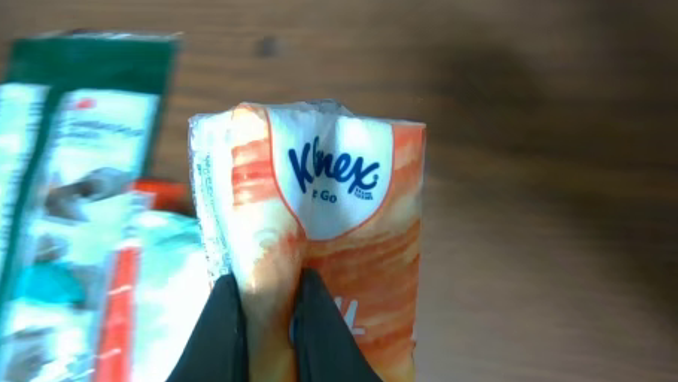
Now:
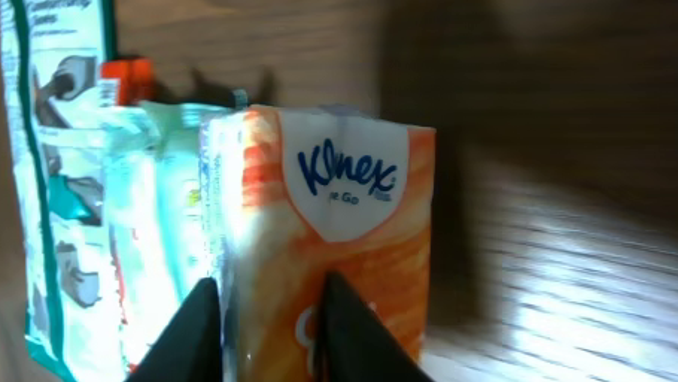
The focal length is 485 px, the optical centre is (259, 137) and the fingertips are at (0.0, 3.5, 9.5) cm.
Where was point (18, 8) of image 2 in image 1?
[45, 117]
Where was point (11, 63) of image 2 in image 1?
[14, 158]
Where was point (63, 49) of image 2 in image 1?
[100, 161]
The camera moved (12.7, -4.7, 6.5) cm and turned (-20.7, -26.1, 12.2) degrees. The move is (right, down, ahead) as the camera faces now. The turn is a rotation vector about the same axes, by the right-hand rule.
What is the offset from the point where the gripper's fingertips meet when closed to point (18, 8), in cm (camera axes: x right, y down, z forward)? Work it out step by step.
In image 1: (45, 117)
Lens distortion: small
With the camera's turn undone = (45, 117) rotated by (20.7, 26.1, -12.2) degrees = (255, -38)
Disparity in x = 255 - 18 = 237 px
Pixels from centre = 255 - 259 = -4 px
Depth = (focal length × move right - pixels from centre × move ahead) / disparity = (485 × 12.7 - (-4) × 6.5) / 237 = (6159.5 - (-26)) / 237 = 6185.5 / 237 = 26.1 cm
Right of the camera = (x - centre x) × depth / focal length = (18 - 259) × 26.1 / 485 = -13.0 cm
Down from the camera = (y - centre y) × depth / focal length = (8 - 137) × 26.1 / 485 = -6.9 cm
From the fingertips = (right, down, depth) - fingertips = (-13.0, -6.9, 26.1) - (0.0, 3.5, 9.5) = (-13.0, -10.4, 16.6) cm
Between the fingers? no
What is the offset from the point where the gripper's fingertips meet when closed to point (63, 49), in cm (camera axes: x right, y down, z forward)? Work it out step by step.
In image 1: (100, 161)
Lens distortion: small
With the camera's turn undone = (100, 161) rotated by (20.7, 26.1, -12.2) degrees = (315, -9)
Disparity in x = 315 - 63 = 252 px
Pixels from centre = 315 - 259 = 56 px
Depth = (focal length × move right - pixels from centre × move ahead) / disparity = (485 × 12.7 - 56 × 6.5) / 252 = (6159.5 - 364) / 252 = 5795.5 / 252 = 23.0 cm
Right of the camera = (x - centre x) × depth / focal length = (63 - 259) × 23.0 / 485 = -9.3 cm
Down from the camera = (y - centre y) × depth / focal length = (49 - 137) × 23.0 / 485 = -4.2 cm
From the fingertips = (right, down, depth) - fingertips = (-9.3, -4.2, 23.0) - (0.0, 3.5, 9.5) = (-9.3, -7.7, 13.5) cm
Between the fingers? no
